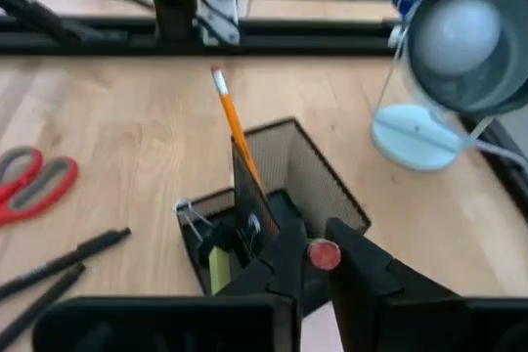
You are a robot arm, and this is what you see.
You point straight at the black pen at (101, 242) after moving 16.2 centimetres to the left and 8.7 centimetres down.
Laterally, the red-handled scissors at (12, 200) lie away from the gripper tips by 24.9 centimetres to the left.
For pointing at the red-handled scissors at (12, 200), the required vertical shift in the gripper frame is down.
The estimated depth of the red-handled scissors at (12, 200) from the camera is 27.5 centimetres.
